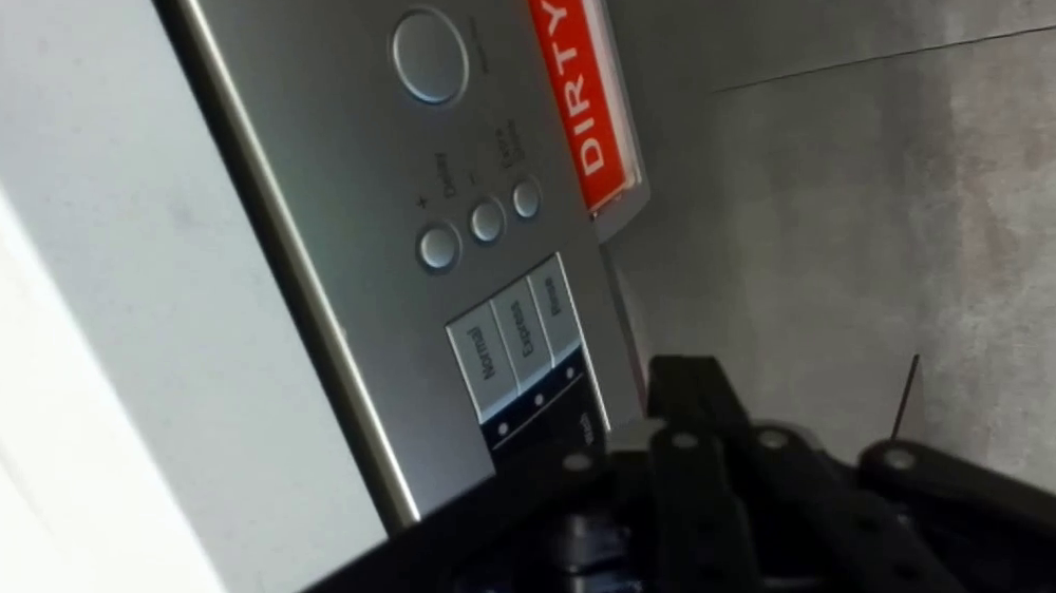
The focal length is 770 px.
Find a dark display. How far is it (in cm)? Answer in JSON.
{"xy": [555, 414], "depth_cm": 22.2}
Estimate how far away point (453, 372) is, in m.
0.191
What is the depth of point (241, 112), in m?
0.151
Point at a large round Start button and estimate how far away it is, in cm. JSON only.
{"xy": [430, 56], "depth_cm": 18.1}
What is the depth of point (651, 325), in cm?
107.6
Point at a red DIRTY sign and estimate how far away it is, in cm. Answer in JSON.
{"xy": [580, 82], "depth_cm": 24.5}
